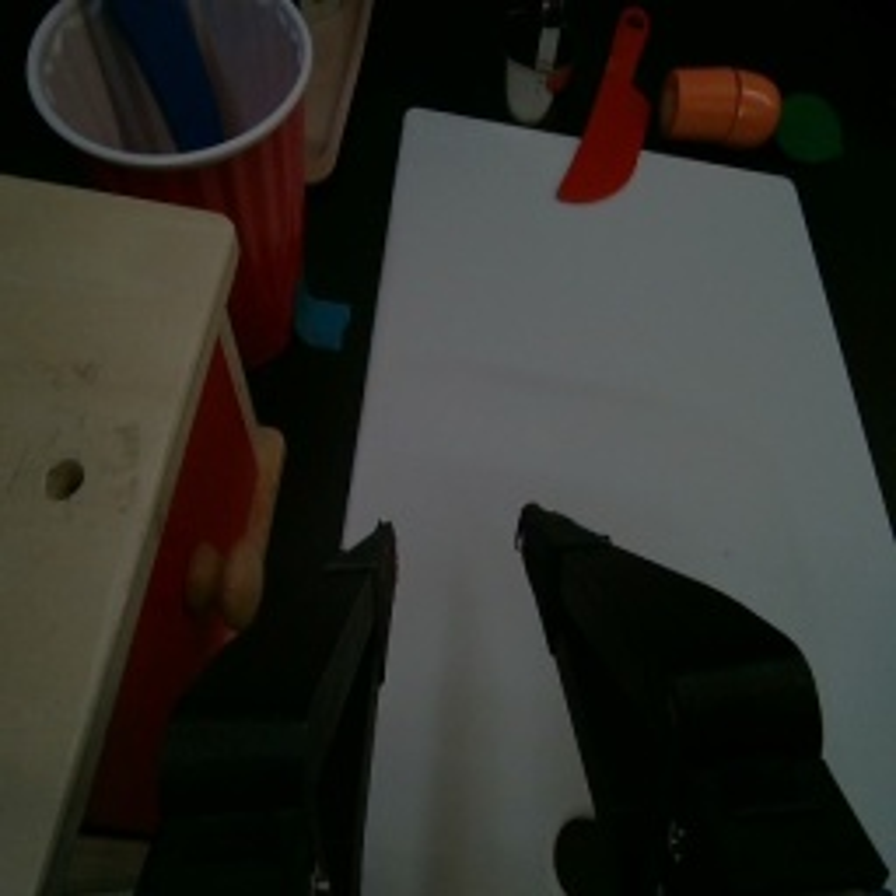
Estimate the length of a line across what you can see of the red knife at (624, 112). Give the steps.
Actual span ≈ 3.5 cm
Edge pixels: (596, 102), (646, 120)
Apparent span = √((646 - 596)² + (120 - 102)²) = 53 px
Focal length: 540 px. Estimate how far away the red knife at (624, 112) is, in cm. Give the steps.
Depth = focal length × actual span / apparent span = 540 × 3.5 / 53 = 35.7 cm
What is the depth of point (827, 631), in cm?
23.9
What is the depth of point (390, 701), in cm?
21.1
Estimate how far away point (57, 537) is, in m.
0.121
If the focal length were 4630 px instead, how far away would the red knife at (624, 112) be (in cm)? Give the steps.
Depth = focal length × actual span / apparent span = 4630 × 3.5 / 53 = 305.8 cm
